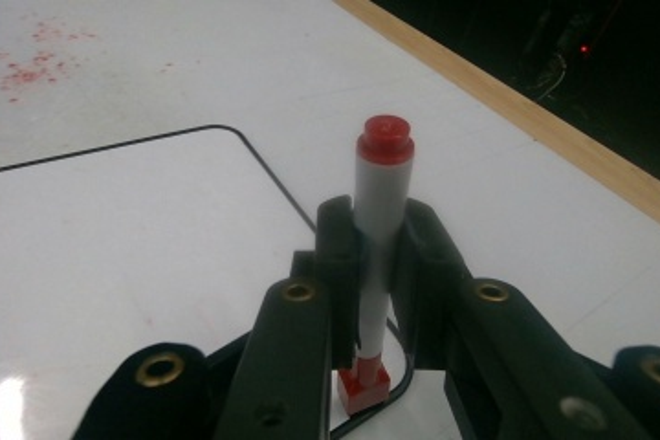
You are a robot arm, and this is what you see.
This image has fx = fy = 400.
the red end cap @ (385, 145) breadth:
1.1 centimeters.
the red end cap @ (385, 145) z distance from camera:
8.0 centimeters.
